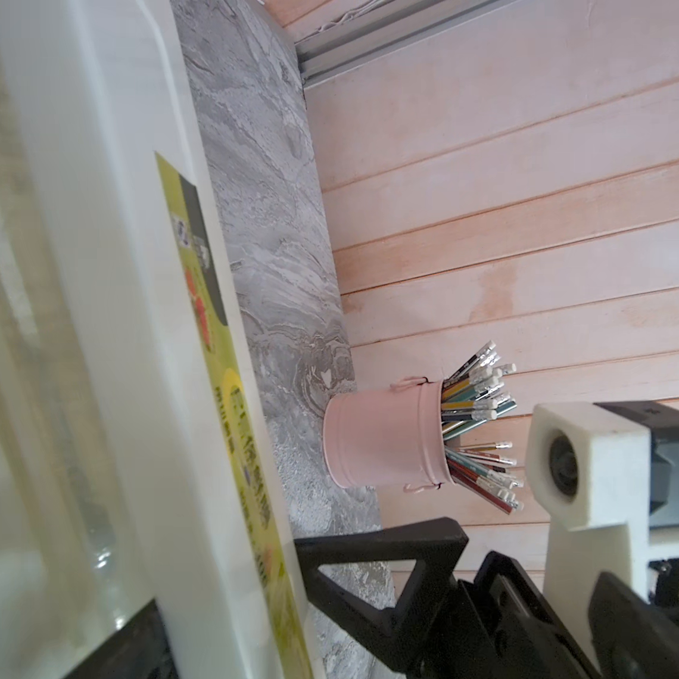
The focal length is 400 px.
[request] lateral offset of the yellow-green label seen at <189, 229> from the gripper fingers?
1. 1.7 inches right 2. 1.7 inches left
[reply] 2.
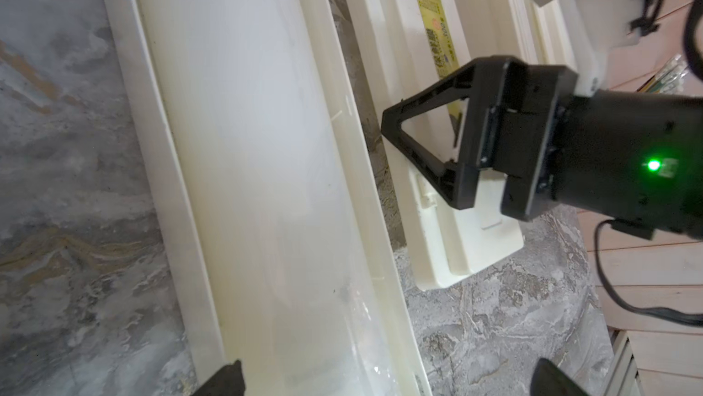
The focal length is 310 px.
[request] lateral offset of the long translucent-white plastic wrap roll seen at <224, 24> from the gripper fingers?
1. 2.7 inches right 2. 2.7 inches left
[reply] 2.
